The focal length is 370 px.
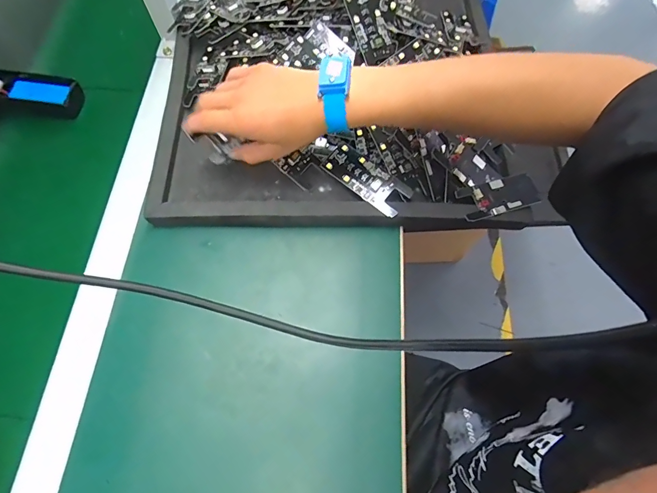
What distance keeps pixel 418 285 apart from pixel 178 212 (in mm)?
904

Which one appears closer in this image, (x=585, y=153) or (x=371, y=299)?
(x=585, y=153)

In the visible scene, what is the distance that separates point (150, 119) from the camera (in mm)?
468

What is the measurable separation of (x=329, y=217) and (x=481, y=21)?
376 millimetres

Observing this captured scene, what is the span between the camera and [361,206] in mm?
407

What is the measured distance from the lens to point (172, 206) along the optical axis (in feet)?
1.306

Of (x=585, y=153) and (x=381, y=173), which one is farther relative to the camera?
(x=381, y=173)

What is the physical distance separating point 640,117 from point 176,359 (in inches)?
16.92

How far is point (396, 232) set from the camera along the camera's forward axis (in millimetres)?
424

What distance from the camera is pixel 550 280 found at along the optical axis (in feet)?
3.222

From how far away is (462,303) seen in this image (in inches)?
45.37

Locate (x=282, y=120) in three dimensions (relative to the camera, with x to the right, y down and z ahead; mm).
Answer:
(-42, -115, 342)

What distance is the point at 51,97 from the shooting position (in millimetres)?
462

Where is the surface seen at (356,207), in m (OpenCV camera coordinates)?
(0.030, -0.043, 0.407)

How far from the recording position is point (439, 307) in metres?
1.163

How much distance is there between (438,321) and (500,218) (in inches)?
31.65

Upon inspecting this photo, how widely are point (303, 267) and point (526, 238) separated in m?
0.814

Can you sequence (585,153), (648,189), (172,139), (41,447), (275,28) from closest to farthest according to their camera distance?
(648,189)
(585,153)
(41,447)
(172,139)
(275,28)

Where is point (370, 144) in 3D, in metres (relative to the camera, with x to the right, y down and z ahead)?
(0.048, -0.115, 0.422)

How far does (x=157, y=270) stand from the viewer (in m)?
0.397

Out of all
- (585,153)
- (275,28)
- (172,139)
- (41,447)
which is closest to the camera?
(585,153)

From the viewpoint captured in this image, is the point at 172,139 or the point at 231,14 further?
the point at 231,14

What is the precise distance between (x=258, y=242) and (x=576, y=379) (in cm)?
31.6
